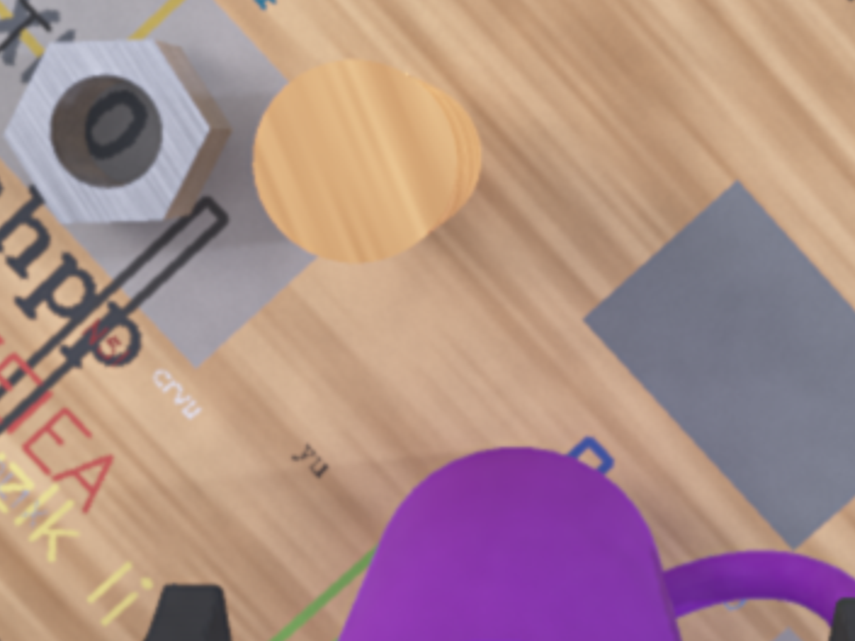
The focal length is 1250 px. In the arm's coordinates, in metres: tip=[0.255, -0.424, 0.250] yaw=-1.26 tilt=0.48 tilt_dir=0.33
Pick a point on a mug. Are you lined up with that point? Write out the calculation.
Mug: pixel (542, 598)
Going straight down, the gripper lands at: (539, 374)
Gap right in the image ~ 0.002 m
Gap up in the image ~ -0.017 m
Image right, in the arm's axes = (cos(yaw), sin(yaw)) = (cos(-1.26), sin(-1.26)) = (0.306, -0.952)
Image up, in the arm's axes = (-sin(yaw), cos(yaw)) = (0.952, 0.306)
Move = gap right * image right + gap up * image up = 0.002 * (0.306, -0.952) + (-0.017) * (0.952, 0.306) = (-0.016, -0.007) m
Goal = tip + move = (0.255, -0.424) + (-0.016, -0.007) = (0.239, -0.431) m
Length of the move = sqrt((-0.016)**2 + (-0.007)**2) = 0.017 m
Lined up (within 0.02 m)? 0.017 < 0.02, so yes
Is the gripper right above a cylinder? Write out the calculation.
Cylinder: pixel (363, 161)
Going straight down, the gripper lands at: (539, 374)
Gap right in the image ~ -0.030 m
Gap up in the image ~ 0.050 m
Image right, in the arm's axes = (cos(yaw), sin(yaw)) = (cos(-1.26), sin(-1.26)) = (0.306, -0.952)
Image up, in the arm's axes = (-sin(yaw), cos(yaw)) = (0.952, 0.306)
Move = gap right * image right + gap up * image up = -0.030 * (0.306, -0.952) + 0.050 * (0.952, 0.306) = (0.038, 0.044) m
Goal = tip + move = (0.255, -0.424) + (0.038, 0.044) = (0.293, -0.380) m
Length of the move = sqrt(0.038**2 + 0.044**2) = 0.058 m
Lined up (within 0.02 m)? 0.058 >= 0.02, so no
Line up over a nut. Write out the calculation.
Nut: pixel (69, 105)
Going straight down, the gripper lands at: (539, 374)
Gap right in the image ~ -0.105 m
Gap up in the image ~ 0.059 m
Image right, in the arm's axes = (cos(yaw), sin(yaw)) = (cos(-1.26), sin(-1.26)) = (0.306, -0.952)
Image up, in the arm's axes = (-sin(yaw), cos(yaw)) = (0.952, 0.306)
Move = gap right * image right + gap up * image up = -0.105 * (0.306, -0.952) + 0.059 * (0.952, 0.306) = (0.024, 0.118) m
Goal = tip + move = (0.255, -0.424) + (0.024, 0.118) = (0.279, -0.306) m
Length of the move = sqrt(0.024**2 + 0.118**2) = 0.120 m
Lined up to begin with (within 0.02 m)? 0.120 >= 0.02, so no
